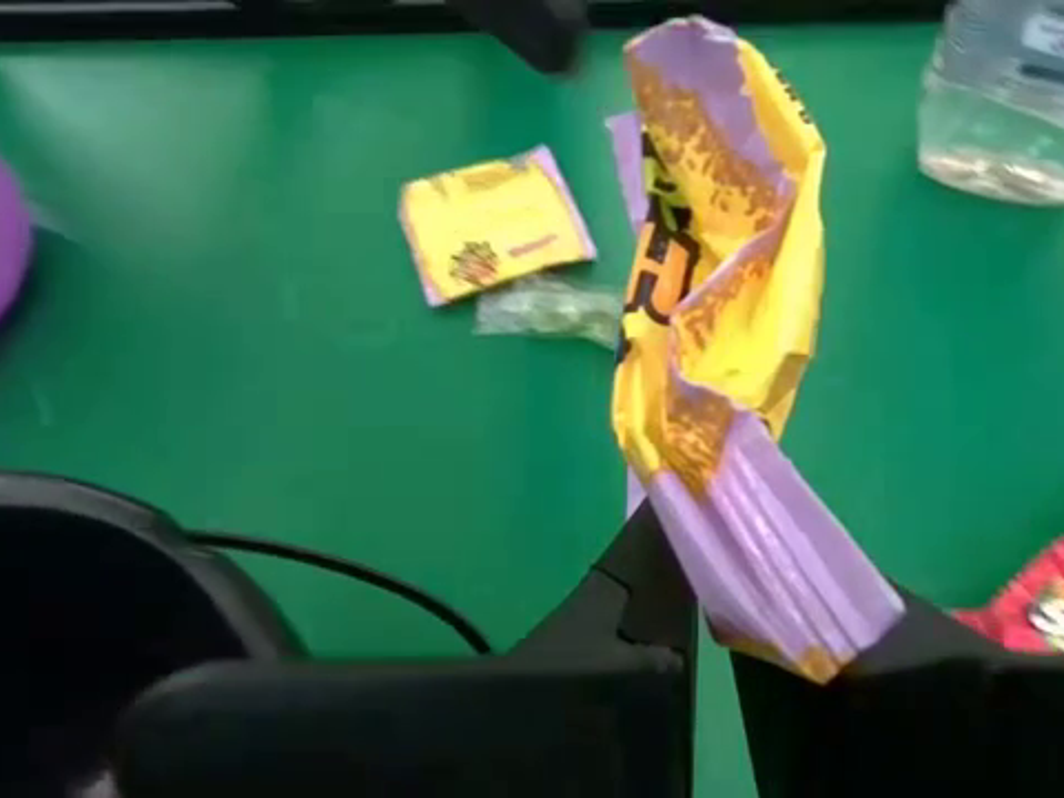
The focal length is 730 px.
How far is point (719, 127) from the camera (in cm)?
8.3
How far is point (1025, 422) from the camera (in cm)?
29.2
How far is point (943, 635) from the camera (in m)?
0.062
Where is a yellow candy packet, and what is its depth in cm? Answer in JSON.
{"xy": [490, 220], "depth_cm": 34.2}
